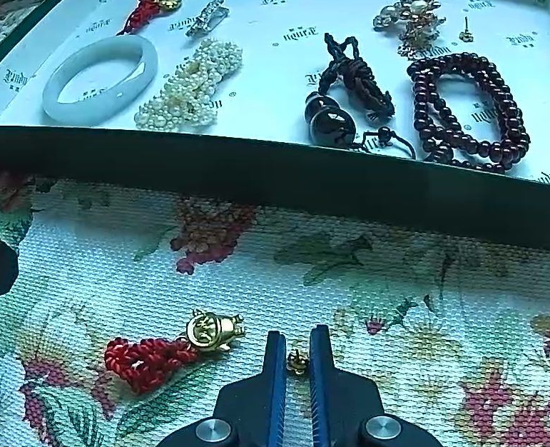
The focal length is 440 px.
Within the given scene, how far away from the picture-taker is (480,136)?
0.164 m

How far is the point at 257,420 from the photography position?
3.33 inches

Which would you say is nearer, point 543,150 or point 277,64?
point 543,150

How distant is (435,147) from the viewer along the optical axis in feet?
0.503

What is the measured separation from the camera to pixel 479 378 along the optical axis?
11.4 cm

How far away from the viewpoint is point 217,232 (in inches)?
6.15

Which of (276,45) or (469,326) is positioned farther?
(276,45)

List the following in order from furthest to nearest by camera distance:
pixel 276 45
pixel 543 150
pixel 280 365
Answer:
pixel 276 45, pixel 543 150, pixel 280 365

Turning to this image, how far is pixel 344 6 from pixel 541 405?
226 millimetres

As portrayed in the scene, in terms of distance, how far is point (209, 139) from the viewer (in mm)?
131

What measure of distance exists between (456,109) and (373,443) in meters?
0.149

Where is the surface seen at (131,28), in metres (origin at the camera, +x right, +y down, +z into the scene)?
(-0.091, -0.122, 0.246)

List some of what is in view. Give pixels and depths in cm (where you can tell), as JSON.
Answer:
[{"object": "gold bead", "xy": [210, 331], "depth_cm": 12.8}, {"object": "gold brooch", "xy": [411, 18], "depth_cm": 19.5}, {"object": "black pendant", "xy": [334, 125], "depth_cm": 15.8}, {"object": "rhinestone clip", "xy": [208, 15], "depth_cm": 23.0}, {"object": "tray", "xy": [294, 179], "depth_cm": 13.9}, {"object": "small gold ear stud", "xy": [295, 363]}]

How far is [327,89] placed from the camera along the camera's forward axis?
0.184m

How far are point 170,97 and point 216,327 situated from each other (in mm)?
104

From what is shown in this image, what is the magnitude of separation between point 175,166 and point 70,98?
0.115 meters

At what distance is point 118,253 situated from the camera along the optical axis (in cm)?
15.7

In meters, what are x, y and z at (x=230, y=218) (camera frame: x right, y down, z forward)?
(-0.016, -0.002, 0.159)
